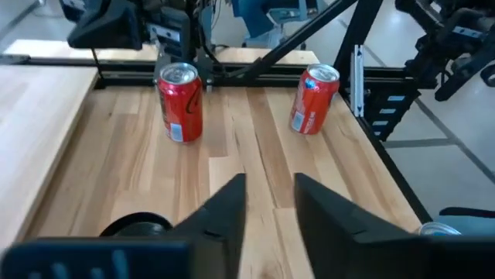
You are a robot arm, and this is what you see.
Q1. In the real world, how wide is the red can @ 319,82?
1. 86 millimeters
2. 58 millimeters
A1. 2

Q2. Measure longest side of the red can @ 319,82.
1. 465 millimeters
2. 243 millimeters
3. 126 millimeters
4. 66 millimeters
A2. 3

